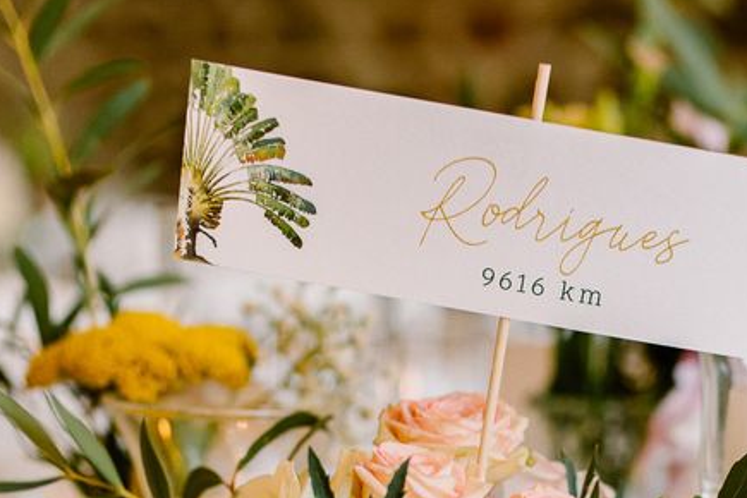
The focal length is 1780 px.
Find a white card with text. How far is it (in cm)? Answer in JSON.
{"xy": [533, 222], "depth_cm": 49.8}
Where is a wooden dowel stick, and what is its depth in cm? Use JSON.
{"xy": [504, 323], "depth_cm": 50.4}
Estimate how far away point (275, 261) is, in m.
0.509
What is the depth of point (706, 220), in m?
0.494
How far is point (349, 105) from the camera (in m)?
0.498
